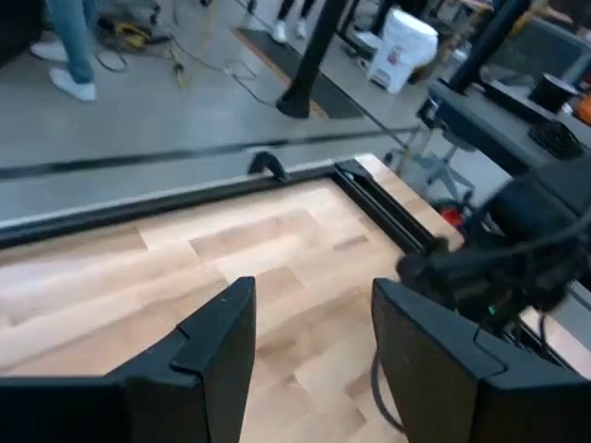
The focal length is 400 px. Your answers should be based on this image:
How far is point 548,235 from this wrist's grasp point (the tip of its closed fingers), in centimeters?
30.6

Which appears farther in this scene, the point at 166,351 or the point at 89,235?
the point at 89,235

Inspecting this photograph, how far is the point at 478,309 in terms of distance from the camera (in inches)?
15.16

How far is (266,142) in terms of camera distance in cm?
246.0

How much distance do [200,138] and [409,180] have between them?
4.495ft

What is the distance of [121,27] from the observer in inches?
109.42

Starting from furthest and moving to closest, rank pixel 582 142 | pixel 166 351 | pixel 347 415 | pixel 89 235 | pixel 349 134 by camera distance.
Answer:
pixel 349 134 > pixel 582 142 > pixel 89 235 > pixel 347 415 > pixel 166 351

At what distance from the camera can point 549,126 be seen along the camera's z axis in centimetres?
95.2

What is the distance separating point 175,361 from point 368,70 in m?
4.375

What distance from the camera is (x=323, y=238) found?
2.097 feet

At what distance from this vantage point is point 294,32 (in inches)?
158.45

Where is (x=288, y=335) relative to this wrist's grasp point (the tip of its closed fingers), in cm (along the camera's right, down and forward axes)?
(-1.4, 11.9, 37.7)

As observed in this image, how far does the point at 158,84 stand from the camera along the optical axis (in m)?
2.484

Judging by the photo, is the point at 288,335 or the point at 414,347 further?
the point at 288,335

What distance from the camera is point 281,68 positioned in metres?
3.393

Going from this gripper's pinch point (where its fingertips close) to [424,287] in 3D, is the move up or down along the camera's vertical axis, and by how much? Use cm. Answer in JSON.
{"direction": "down", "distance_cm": 4.1}

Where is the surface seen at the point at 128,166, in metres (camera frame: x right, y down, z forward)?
(-0.786, -0.258, 1.844)

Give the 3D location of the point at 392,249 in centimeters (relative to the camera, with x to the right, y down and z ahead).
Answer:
(16.4, 4.7, 68.7)

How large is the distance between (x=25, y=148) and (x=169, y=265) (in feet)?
5.311

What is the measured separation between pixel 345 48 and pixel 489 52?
3.812 metres

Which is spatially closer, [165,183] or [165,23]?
[165,183]

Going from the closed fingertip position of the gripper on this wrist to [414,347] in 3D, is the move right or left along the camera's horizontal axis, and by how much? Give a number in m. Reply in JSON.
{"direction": "right", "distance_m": 0.018}

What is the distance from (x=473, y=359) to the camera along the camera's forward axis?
6.5 cm

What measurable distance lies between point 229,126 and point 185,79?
54.9 centimetres

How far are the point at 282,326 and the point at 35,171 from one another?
1588mm

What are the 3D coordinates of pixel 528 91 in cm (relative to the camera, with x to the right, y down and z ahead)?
(70.4, -39.2, 122.7)

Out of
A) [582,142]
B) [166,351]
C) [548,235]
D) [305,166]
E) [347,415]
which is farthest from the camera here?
[582,142]
